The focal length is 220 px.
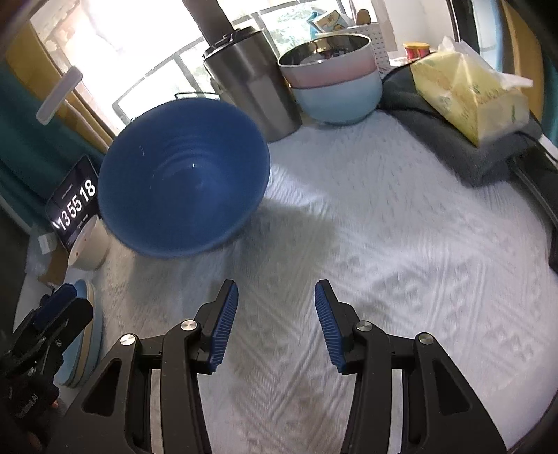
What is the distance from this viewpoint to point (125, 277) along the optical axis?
24.8 centimetres

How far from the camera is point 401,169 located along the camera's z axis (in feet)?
0.543

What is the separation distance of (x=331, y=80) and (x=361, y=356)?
228mm

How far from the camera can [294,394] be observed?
103mm

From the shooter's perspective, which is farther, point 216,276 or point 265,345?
point 216,276

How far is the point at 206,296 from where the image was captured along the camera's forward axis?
0.577 feet

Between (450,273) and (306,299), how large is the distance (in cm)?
10.1

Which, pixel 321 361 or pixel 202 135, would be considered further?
pixel 202 135

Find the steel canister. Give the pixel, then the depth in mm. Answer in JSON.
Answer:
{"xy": [255, 80], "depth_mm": 212}

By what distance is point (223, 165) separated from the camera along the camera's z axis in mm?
225

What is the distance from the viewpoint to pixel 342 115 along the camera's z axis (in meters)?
0.217

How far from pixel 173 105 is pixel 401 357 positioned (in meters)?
0.263

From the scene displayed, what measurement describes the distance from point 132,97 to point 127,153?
200.7 centimetres

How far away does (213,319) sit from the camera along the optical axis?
0.078 m

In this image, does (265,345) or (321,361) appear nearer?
(321,361)

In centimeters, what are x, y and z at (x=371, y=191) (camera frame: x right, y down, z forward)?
(8.1, -3.1, 16.8)

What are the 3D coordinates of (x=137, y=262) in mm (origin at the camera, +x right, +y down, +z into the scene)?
(-197, 48, 256)

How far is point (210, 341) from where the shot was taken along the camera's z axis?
0.219 ft
